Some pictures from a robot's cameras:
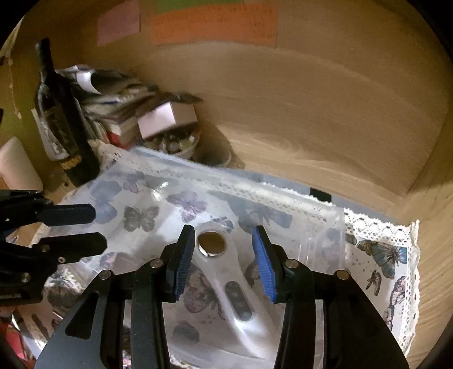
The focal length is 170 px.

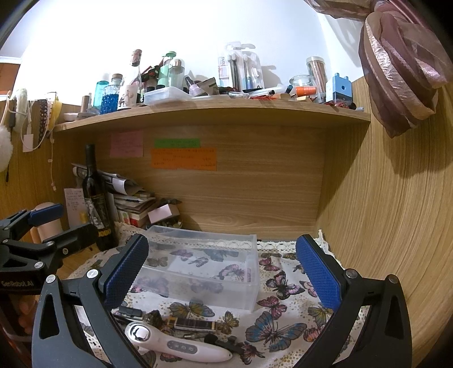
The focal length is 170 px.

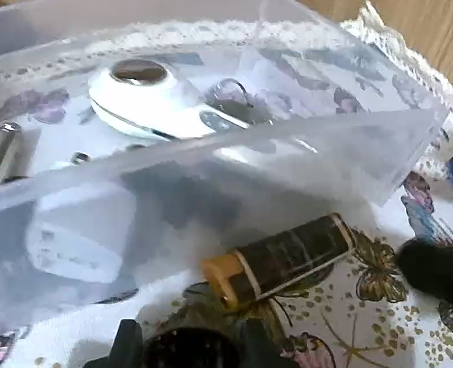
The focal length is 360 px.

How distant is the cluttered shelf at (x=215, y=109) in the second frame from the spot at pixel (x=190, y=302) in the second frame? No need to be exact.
34 cm

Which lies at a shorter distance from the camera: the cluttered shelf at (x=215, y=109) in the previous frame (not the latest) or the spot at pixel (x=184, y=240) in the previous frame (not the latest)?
The cluttered shelf at (x=215, y=109) in the previous frame (not the latest)

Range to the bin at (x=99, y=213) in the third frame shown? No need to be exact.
9 cm

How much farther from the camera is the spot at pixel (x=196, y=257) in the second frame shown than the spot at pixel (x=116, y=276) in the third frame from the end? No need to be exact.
34 cm

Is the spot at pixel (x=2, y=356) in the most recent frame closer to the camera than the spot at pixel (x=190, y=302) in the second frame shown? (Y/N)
Y

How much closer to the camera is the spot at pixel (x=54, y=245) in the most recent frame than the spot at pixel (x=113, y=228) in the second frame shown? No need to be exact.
33 cm

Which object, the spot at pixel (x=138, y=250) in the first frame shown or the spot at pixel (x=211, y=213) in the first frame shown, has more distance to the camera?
The spot at pixel (x=211, y=213) in the first frame shown

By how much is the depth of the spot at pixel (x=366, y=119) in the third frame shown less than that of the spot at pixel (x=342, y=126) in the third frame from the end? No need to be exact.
8 cm

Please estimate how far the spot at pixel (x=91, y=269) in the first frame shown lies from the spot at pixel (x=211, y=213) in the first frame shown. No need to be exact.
18 cm

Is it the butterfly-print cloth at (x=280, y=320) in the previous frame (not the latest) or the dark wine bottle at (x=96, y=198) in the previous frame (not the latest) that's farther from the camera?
The dark wine bottle

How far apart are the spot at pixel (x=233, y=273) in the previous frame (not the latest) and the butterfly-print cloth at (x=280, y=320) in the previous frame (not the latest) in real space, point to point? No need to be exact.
16 cm

